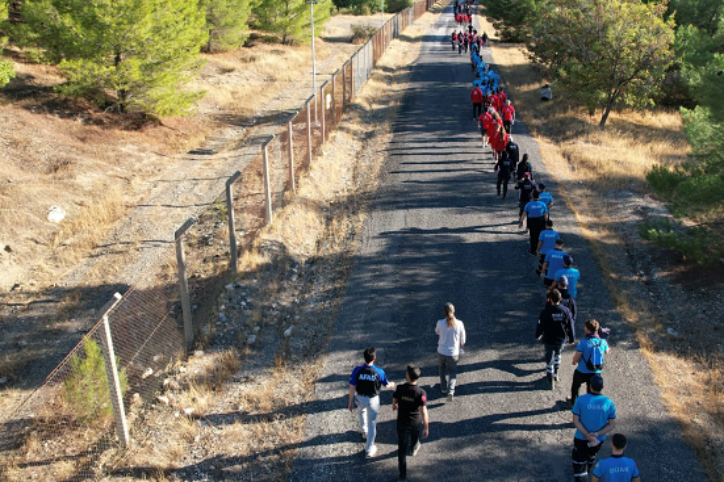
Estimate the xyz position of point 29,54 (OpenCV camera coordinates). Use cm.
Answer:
(-1254, -709, 2406)

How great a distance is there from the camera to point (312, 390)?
8.67 m

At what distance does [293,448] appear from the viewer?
7.60m

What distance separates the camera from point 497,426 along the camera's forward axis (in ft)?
25.2

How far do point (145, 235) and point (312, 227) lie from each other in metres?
4.38

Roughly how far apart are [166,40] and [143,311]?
1617 centimetres

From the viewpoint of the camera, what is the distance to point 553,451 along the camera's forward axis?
7.22 metres

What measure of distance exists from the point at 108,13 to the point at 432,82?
17.8 meters

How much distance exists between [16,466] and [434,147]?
15.9 metres

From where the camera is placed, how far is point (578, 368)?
25.2 feet

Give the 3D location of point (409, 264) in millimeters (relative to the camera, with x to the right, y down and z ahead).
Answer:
(977, 480, 12327)

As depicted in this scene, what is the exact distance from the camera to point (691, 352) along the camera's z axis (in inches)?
376

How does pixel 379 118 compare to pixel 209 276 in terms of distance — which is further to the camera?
pixel 379 118

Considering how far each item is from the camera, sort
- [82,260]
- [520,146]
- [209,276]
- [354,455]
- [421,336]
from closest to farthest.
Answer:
1. [354,455]
2. [421,336]
3. [209,276]
4. [82,260]
5. [520,146]

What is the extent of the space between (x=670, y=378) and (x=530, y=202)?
4687mm

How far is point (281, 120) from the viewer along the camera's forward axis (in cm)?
2675

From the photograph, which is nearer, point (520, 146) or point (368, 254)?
point (368, 254)

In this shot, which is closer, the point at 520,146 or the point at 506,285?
the point at 506,285

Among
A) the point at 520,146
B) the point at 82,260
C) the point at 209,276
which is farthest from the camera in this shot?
the point at 520,146

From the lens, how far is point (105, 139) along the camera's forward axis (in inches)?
880

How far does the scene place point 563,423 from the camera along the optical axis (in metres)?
7.72

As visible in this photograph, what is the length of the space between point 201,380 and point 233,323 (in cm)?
162

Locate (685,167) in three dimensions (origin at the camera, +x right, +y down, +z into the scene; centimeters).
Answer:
(698, -159, 1257)
